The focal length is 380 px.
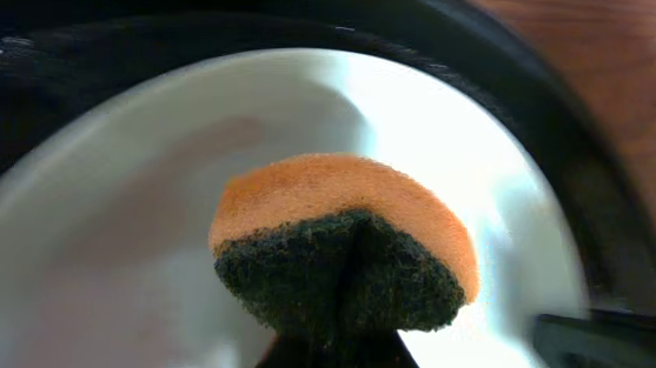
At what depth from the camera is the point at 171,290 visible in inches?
4.05

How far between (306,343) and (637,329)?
0.111 meters

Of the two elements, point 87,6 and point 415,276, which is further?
point 87,6

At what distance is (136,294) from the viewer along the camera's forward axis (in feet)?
0.327

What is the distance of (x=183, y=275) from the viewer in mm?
104

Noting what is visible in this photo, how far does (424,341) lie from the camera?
13.4cm

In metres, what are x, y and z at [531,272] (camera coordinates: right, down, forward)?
(0.076, 0.033, 0.140)

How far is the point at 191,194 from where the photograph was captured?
107 mm

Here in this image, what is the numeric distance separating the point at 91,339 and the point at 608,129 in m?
0.235

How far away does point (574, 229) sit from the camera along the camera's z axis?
0.174 m

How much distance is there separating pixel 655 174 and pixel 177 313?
0.250 meters

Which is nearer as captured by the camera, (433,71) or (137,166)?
(137,166)

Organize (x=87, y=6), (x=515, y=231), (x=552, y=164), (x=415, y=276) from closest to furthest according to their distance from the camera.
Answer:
(x=415, y=276), (x=87, y=6), (x=515, y=231), (x=552, y=164)

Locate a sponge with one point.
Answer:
(348,199)

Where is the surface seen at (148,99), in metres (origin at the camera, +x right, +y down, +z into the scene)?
(-0.046, -0.022, 0.099)

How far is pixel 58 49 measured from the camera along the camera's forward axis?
9.5 centimetres

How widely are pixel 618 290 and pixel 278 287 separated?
0.596 feet

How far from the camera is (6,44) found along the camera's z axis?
0.296 ft
